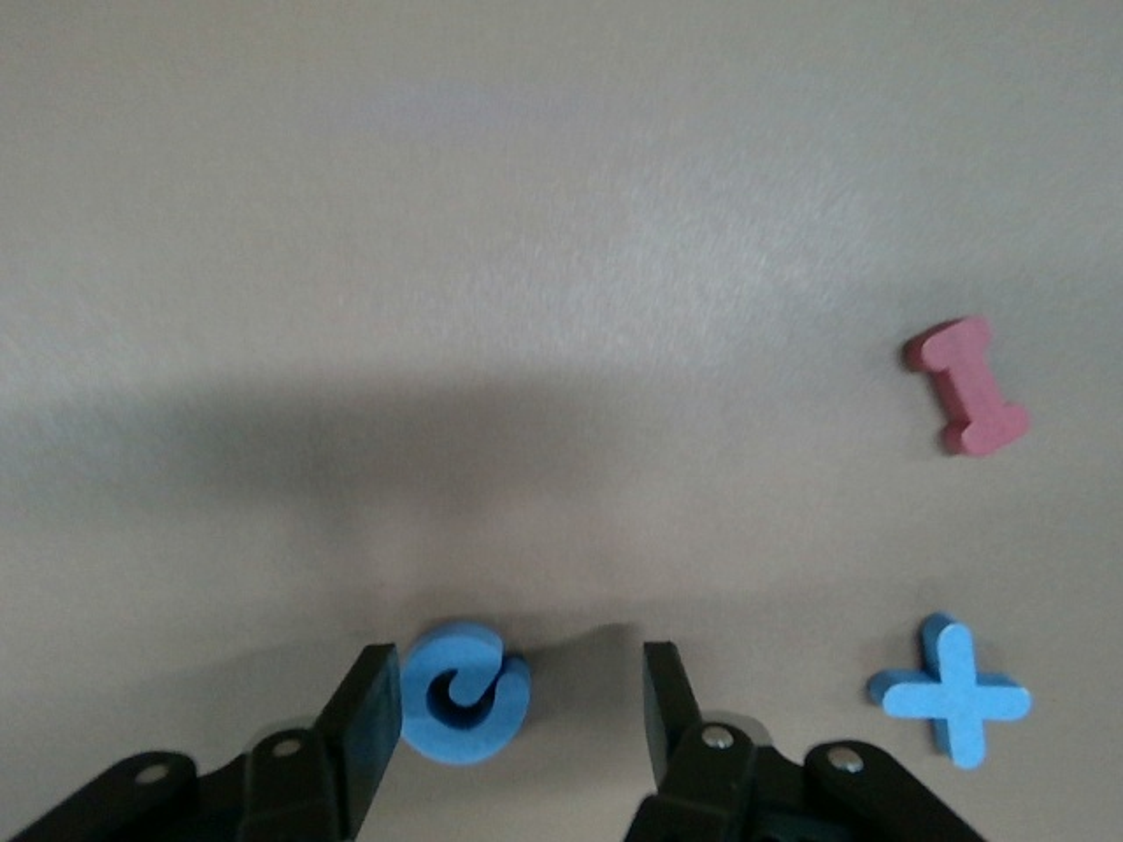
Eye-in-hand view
<question>In this image, is the small blue curled foam letter narrower than 5 cm? (yes/no)</question>
<answer>yes</answer>
<question>Camera distance of the blue plus? Use cm. Number only.</question>
<answer>16.5</answer>
<question>Estimate the real-world distance between the small blue curled foam letter located at x=464, y=690 and the blue plus located at x=950, y=692. Use cm. Number only.</question>
<answer>11.8</answer>
